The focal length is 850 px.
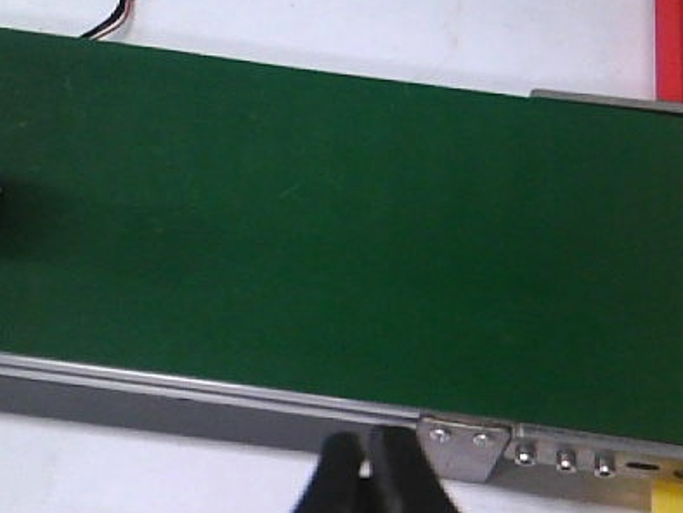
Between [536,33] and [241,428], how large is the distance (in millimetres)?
284

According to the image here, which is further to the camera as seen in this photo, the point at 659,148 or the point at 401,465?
the point at 659,148

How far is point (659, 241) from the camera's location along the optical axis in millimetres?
339

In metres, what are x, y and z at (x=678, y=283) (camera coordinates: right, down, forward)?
(0.131, 0.010, 0.330)

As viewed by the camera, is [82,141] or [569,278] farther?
[82,141]

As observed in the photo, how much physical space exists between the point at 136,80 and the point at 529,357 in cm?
20.5

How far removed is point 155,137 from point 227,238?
0.059 meters

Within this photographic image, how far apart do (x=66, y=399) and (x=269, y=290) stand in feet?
0.308

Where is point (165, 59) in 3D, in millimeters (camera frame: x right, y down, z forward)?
(-78, -87, 382)

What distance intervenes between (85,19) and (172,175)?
18.4 cm

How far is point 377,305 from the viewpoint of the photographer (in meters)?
0.326

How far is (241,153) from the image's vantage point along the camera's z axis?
0.359 metres

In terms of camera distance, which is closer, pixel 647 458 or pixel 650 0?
pixel 647 458

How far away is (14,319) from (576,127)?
240 millimetres

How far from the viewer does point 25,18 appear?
0.490 meters

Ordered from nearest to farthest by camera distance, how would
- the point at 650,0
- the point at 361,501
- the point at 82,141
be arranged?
the point at 361,501, the point at 82,141, the point at 650,0

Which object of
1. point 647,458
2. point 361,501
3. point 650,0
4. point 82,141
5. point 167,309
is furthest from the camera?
point 650,0

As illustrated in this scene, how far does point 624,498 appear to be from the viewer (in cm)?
35.9

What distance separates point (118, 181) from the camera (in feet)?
1.155

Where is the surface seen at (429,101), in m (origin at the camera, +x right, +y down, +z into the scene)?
(0.038, -0.068, 0.373)

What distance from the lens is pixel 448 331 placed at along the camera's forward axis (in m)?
0.320

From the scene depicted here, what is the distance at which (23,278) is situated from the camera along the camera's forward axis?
330 mm

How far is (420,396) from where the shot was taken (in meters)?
0.308
